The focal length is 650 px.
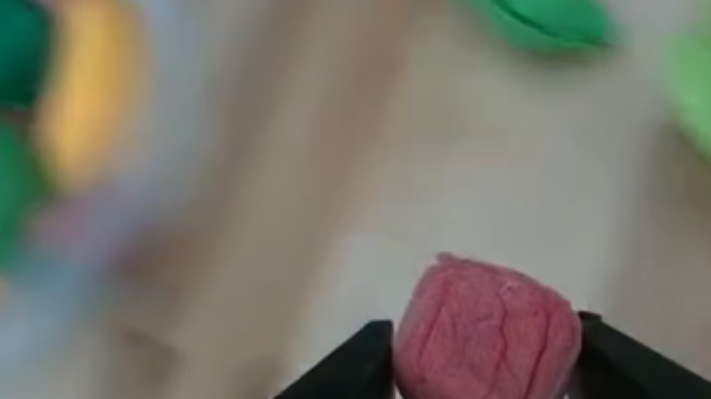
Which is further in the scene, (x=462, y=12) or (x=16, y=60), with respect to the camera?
(x=16, y=60)

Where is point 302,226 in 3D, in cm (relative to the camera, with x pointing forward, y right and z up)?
(23.2, -1.8, -1.0)

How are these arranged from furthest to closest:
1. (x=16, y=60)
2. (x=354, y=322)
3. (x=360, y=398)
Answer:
1. (x=16, y=60)
2. (x=354, y=322)
3. (x=360, y=398)

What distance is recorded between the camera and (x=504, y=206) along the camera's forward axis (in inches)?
7.88

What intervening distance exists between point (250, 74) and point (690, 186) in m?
0.172

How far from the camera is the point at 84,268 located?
213 millimetres

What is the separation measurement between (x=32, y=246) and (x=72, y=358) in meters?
0.050

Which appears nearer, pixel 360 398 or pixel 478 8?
pixel 360 398

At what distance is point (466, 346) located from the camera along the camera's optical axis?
86 millimetres

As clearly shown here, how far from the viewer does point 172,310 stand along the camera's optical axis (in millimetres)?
245

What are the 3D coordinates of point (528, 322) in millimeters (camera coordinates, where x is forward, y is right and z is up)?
(87, 24, -17)

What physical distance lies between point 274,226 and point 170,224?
1.90 inches

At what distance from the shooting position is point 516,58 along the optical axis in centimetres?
21.7

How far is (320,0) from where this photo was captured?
10.49 inches

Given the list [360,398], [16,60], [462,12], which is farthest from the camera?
[16,60]

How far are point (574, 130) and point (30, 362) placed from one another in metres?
0.227

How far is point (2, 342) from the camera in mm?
221

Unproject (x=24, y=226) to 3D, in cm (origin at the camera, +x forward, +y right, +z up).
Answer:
(24.4, -11.8, -1.0)

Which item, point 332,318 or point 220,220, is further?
point 220,220

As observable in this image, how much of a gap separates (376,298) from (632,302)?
79mm

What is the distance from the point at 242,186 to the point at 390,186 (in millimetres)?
62

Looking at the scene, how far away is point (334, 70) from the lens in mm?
250

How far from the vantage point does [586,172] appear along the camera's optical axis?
192 millimetres
